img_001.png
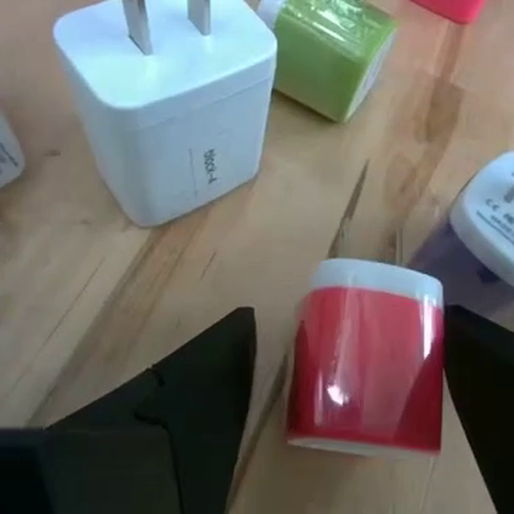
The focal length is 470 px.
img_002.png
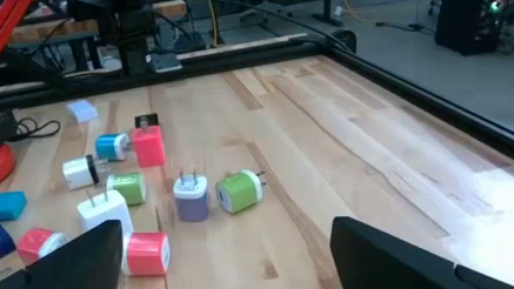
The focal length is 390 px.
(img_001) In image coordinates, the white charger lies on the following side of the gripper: left.
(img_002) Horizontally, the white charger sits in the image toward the left.
